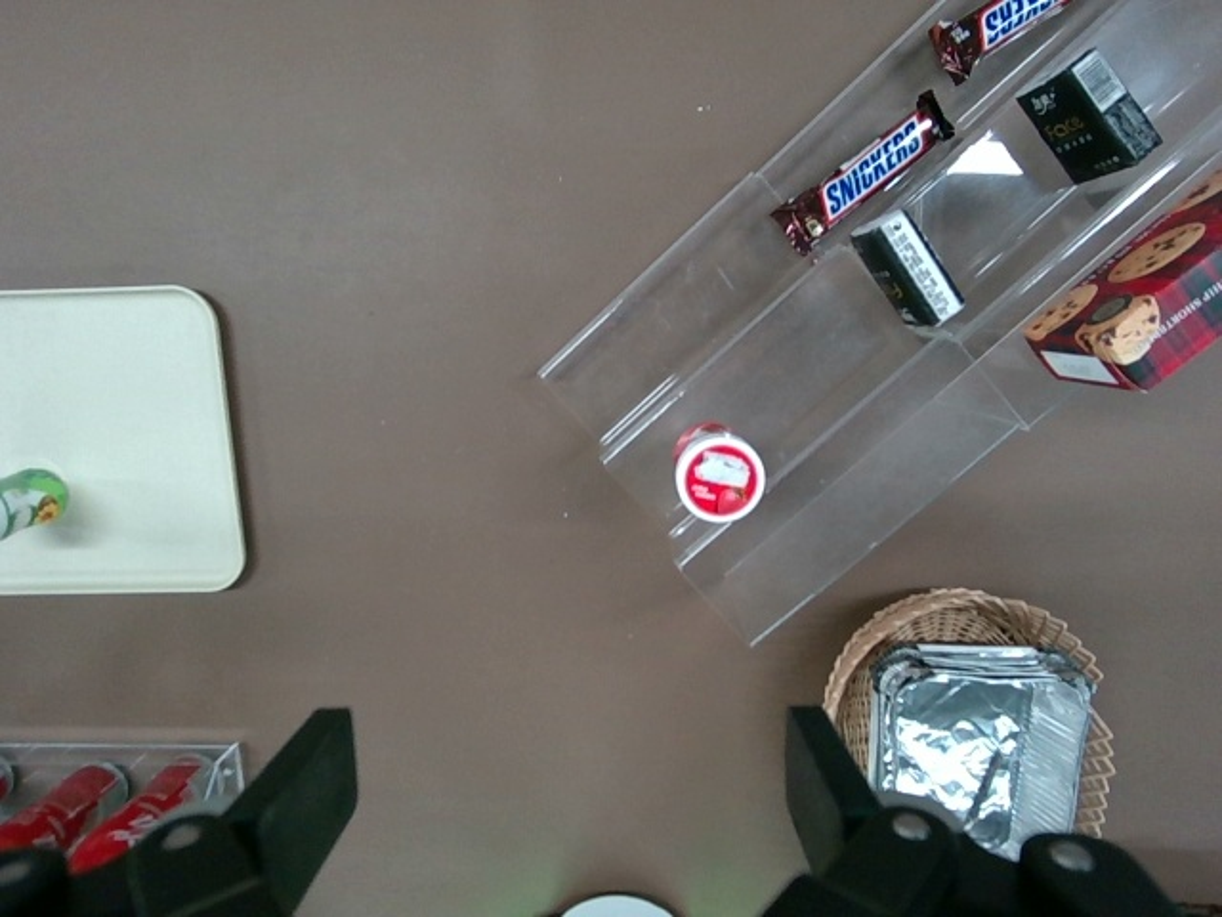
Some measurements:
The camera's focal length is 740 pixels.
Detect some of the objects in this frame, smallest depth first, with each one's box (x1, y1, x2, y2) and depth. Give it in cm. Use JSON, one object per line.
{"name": "red cookie box", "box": [1023, 170, 1222, 390], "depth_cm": 36.9}
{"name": "small black box", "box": [1018, 50, 1161, 183], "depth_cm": 44.1}
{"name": "small black box", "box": [852, 210, 962, 327], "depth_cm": 45.3}
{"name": "red white round container", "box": [674, 422, 766, 523], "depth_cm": 45.4}
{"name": "chocolate bar", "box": [771, 92, 955, 254], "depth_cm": 54.5}
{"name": "clear plastic tray", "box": [540, 0, 1222, 642], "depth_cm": 58.5}
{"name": "foil-wrapped package", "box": [869, 644, 1094, 860], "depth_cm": 59.9}
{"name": "green can", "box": [0, 468, 69, 541], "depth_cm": 60.7}
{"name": "round wicker basket", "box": [825, 588, 1115, 837], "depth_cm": 60.9}
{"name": "white rectangular tray", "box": [0, 287, 244, 594], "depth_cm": 62.9}
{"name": "red soda can", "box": [0, 764, 128, 852], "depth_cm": 64.6}
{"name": "red soda can", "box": [69, 755, 212, 873], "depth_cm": 64.8}
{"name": "clear plastic tray", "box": [0, 741, 244, 820], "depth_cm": 69.3}

